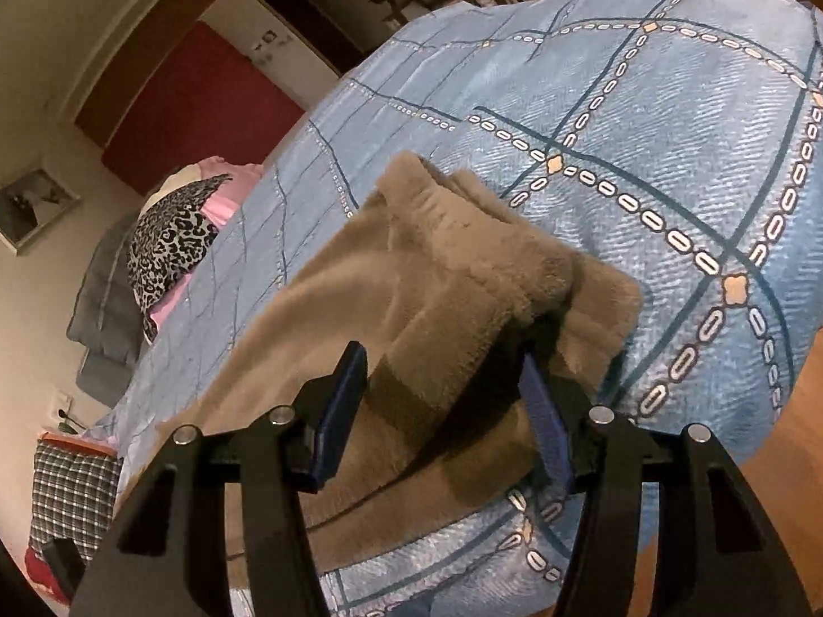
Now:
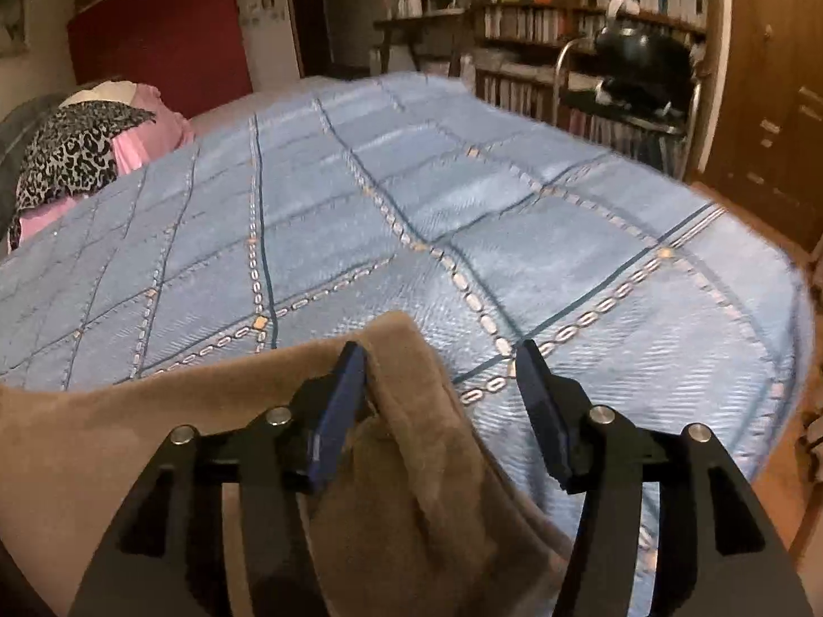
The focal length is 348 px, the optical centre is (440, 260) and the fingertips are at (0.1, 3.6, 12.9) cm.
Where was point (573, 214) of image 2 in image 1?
[567, 40]
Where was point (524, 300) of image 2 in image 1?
[541, 114]
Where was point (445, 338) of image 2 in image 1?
[487, 168]
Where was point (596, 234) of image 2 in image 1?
[587, 42]
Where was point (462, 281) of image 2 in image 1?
[489, 125]
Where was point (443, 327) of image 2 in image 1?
[483, 161]
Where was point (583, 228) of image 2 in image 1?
[575, 44]
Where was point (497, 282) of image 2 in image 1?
[516, 113]
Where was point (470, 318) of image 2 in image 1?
[503, 146]
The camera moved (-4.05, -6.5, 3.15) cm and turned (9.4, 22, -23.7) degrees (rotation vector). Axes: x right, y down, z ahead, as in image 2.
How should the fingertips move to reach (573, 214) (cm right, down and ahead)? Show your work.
Same point in image 1: (567, 40)
Lens distortion: too large to triangulate
Depth ≈ 25.3 cm
Right of the camera ≈ 10.3 cm
Down from the camera ≈ -3.5 cm
From the fingertips = (right, down, depth) - fingertips = (10.3, -3.5, 25.3) - (0.1, 3.6, 12.9) = (10.2, -7.1, 12.4) cm
If I closed now, would that point be between the fingertips? no
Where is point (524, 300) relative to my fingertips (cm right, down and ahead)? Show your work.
Same point in image 1: (541, 114)
Lens distortion: too large to triangulate
Depth ≈ 19.8 cm
Right of the camera ≈ 4.9 cm
Down from the camera ≈ 2.4 cm
From the fingertips = (right, down, depth) - fingertips = (4.9, 2.4, 19.8) - (0.1, 3.6, 12.9) = (4.8, -1.2, 6.9) cm
If I closed now, would that point be between the fingertips? no
